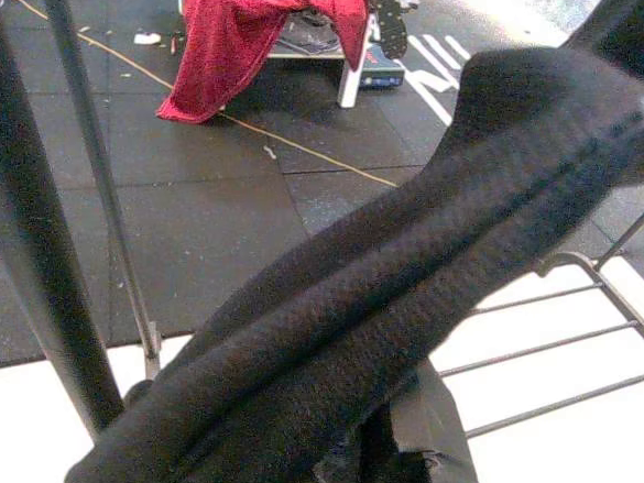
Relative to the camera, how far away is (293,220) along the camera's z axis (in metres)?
1.113

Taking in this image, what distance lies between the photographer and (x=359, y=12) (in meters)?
1.113

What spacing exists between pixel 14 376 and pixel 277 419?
3.119 ft

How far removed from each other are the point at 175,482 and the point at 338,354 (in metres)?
0.029

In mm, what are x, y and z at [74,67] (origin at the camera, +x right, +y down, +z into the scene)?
(-228, -160, 407)

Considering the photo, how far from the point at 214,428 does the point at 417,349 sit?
30 mm

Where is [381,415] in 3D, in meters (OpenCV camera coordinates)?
(0.009, 0.025, 0.064)

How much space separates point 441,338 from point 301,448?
2.4 cm

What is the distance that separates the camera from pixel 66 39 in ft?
1.292

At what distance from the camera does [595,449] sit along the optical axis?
0.863 m

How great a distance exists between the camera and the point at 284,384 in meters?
0.061

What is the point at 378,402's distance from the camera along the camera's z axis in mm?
61

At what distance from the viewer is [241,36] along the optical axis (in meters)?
1.096

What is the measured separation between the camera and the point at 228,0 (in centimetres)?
104.6

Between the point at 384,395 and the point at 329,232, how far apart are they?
0.025 metres

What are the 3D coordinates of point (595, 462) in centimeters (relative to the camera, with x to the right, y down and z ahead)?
(51.5, 41.8, 84.7)

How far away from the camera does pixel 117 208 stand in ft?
1.802
